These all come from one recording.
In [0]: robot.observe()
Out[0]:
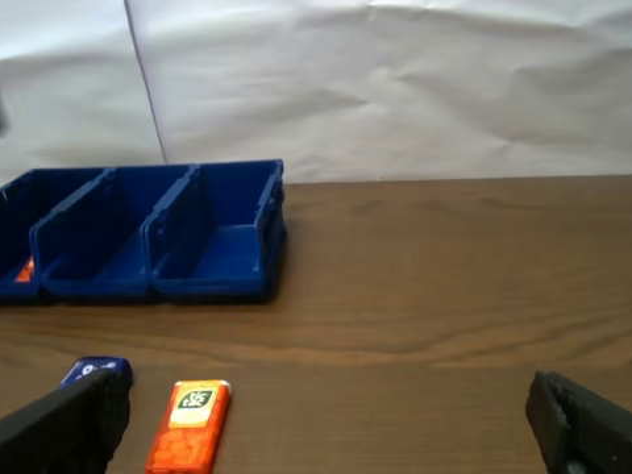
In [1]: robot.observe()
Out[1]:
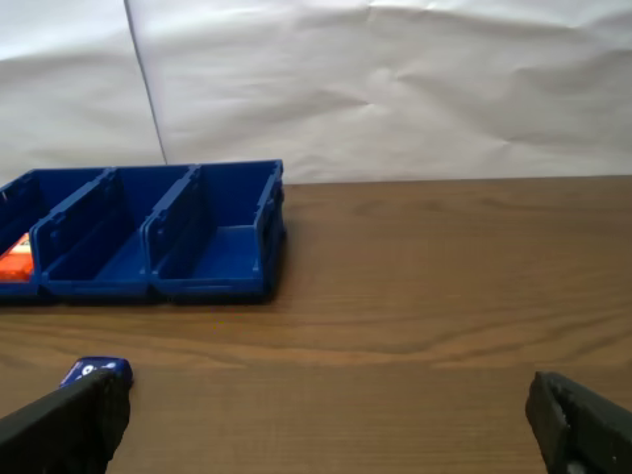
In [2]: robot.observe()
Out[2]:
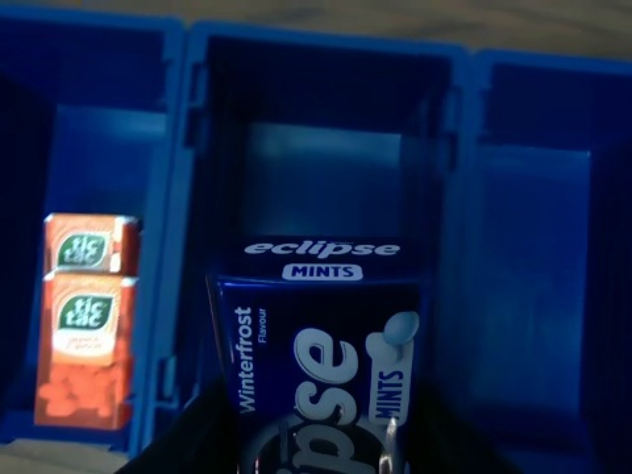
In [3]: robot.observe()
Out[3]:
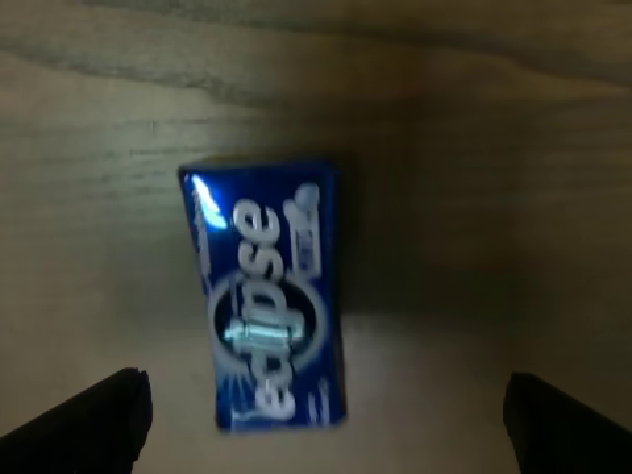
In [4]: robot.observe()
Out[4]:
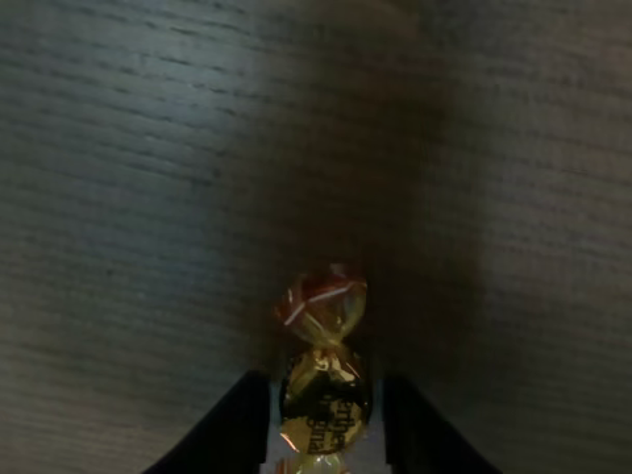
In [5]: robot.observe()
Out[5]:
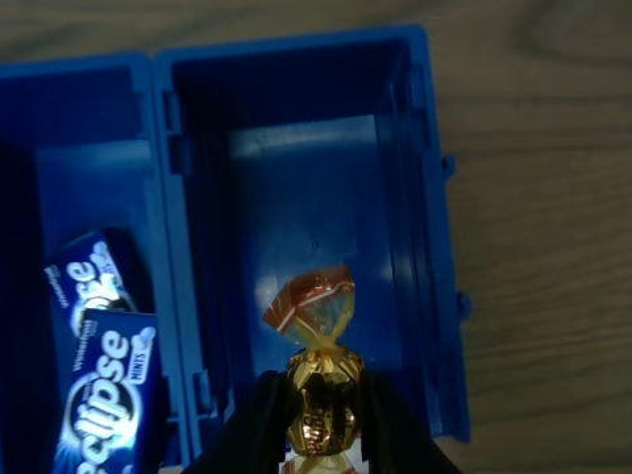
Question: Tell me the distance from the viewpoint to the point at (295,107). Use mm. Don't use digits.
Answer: Two hundred nine millimetres

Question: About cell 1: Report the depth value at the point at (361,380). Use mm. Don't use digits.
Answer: Three hundred eight millimetres

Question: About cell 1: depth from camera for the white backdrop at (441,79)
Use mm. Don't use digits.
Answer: Four hundred eighty-six millimetres

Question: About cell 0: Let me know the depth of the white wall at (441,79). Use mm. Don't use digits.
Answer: Four hundred eighty-six millimetres

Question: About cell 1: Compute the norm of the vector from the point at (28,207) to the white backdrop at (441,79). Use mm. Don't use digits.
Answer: Four hundred seventy-two millimetres

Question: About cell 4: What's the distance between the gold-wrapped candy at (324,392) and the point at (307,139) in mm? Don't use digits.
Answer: Forty-seven millimetres

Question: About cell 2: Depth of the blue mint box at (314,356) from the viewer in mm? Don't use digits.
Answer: Sixty-five millimetres

